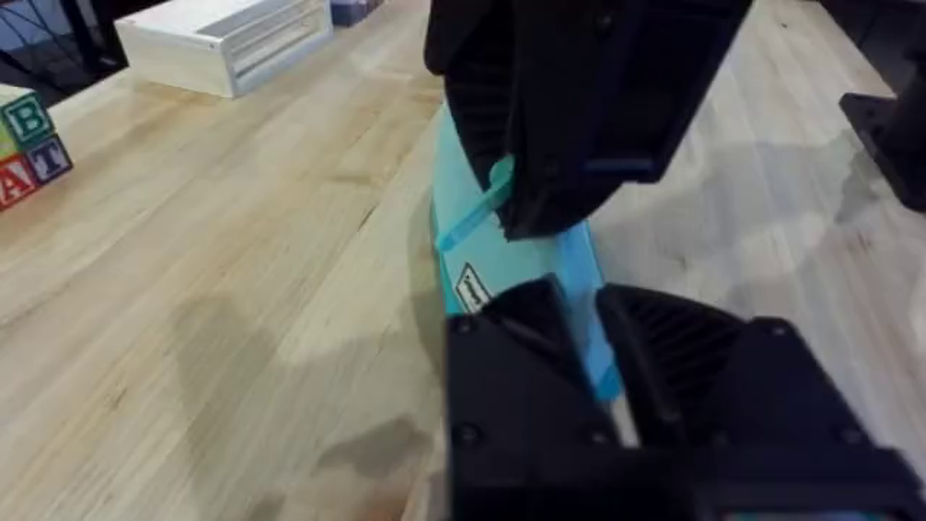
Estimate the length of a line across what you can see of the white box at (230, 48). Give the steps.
Actual size ≈ 19.7 cm
Opposite edges: (125, 48), (314, 48)
Apparent size = 314 - 125 = 189 px
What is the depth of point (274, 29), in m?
0.556
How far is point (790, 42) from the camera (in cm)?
82.6
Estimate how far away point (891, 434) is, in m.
0.261
